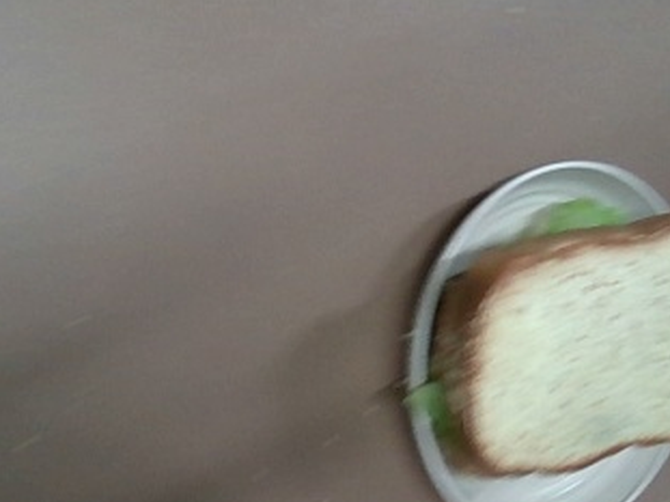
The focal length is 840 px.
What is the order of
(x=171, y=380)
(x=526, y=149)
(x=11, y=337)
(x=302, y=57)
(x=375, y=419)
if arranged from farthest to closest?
(x=526, y=149) → (x=375, y=419) → (x=302, y=57) → (x=171, y=380) → (x=11, y=337)

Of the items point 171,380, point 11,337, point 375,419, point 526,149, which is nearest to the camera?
point 11,337

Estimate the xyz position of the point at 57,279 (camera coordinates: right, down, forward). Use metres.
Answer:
(-0.107, 0.011, 0.324)

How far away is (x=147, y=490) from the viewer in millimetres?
343

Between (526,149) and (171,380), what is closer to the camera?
(171,380)

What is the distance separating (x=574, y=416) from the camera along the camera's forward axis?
0.382 meters

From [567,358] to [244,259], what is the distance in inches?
6.00

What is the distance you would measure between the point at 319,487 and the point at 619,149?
0.252 meters

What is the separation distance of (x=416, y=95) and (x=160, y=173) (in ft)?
0.432

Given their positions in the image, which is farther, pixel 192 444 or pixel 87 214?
pixel 192 444

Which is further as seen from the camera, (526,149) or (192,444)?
(526,149)

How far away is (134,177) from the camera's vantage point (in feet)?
1.110

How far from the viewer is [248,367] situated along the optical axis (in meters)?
0.365

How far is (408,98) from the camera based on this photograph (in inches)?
15.83

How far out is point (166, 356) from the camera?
0.347 meters

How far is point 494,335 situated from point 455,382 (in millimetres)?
29

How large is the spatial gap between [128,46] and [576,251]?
0.208 metres

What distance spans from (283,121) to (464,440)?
0.164m

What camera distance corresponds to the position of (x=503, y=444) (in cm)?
36.3

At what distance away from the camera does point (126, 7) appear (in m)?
0.335

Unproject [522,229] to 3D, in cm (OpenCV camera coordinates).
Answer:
(9.6, -1.0, 43.1)

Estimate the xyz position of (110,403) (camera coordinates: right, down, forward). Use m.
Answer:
(-0.091, 0.062, 0.335)

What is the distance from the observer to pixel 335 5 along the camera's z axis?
38.1 centimetres
